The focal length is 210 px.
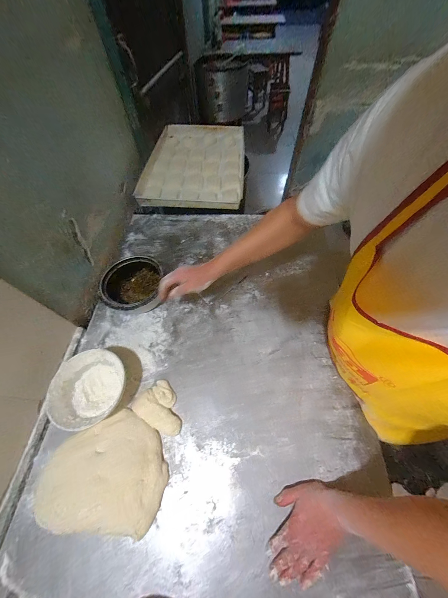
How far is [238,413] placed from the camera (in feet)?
1.68

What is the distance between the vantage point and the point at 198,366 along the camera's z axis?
22.62 inches

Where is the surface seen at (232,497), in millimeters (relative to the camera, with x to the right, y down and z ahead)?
(17, 405, 436)

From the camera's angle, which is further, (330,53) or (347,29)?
(330,53)

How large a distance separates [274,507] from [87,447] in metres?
0.41

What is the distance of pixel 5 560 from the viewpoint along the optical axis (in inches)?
15.85

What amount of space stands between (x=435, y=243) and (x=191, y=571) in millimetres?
628

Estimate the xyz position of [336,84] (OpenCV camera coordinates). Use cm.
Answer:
(69.5, -132.8, 131.9)

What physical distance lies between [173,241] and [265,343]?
0.51m

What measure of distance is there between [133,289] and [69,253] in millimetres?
200

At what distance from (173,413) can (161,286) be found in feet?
1.00

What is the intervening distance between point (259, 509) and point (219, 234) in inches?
30.82

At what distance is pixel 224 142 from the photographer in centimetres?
104.8

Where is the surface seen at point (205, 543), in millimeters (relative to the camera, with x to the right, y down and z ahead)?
(-34, 461, 401)

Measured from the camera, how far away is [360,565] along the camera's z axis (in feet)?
1.27

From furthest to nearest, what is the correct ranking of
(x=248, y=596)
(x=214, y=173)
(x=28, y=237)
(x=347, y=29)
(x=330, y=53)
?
(x=330, y=53) → (x=347, y=29) → (x=214, y=173) → (x=28, y=237) → (x=248, y=596)

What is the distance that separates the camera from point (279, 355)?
58.1cm

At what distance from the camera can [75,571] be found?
38.8 cm

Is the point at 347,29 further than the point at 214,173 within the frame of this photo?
Yes

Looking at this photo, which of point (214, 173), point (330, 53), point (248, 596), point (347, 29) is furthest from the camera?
point (330, 53)

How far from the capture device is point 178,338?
24.22 inches

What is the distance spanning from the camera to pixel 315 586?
37.7cm

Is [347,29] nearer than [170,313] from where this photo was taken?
No
